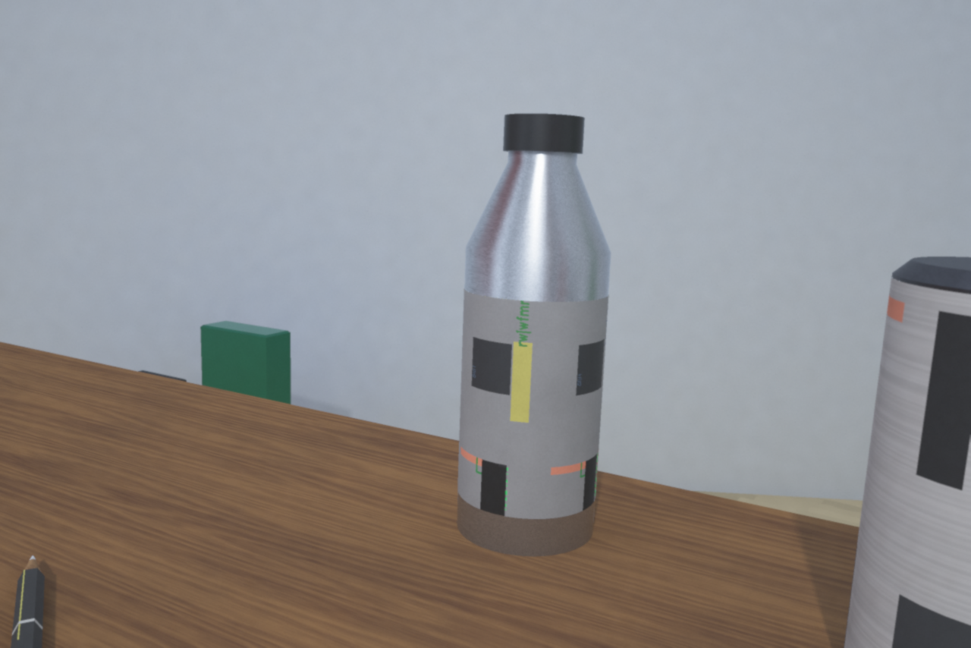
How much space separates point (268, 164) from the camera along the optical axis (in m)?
2.769

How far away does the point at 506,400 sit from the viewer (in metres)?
0.292

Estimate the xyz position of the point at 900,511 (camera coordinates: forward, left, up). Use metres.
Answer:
(0.201, -0.104, -0.047)

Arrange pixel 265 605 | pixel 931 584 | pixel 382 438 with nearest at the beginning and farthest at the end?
pixel 931 584, pixel 265 605, pixel 382 438

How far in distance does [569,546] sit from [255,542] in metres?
0.119

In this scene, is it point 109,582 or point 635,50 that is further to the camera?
point 635,50

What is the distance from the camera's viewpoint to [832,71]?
2.606m

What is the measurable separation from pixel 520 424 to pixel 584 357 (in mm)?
34

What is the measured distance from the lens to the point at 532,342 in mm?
286

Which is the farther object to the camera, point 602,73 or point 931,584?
point 602,73

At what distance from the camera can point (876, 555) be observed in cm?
21.0

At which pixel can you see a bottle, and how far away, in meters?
(533, 349), 0.286 meters

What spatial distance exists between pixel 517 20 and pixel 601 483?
8.213ft

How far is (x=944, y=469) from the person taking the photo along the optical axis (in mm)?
190

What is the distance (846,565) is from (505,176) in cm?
19.5

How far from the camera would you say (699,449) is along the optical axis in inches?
112.46

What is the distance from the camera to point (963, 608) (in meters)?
0.189

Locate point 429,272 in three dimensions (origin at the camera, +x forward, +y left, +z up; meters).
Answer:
(2.802, 0.195, 0.179)
